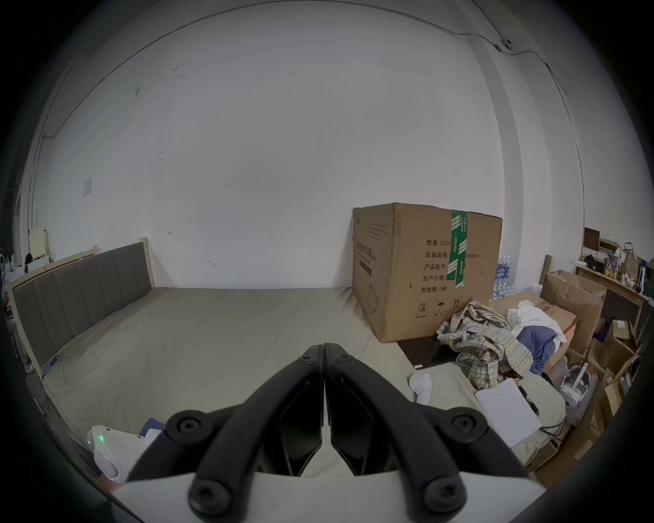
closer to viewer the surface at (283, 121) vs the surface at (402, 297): the surface at (402, 297)
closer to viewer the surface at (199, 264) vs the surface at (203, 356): the surface at (203, 356)
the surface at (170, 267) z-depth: 44.0 inches
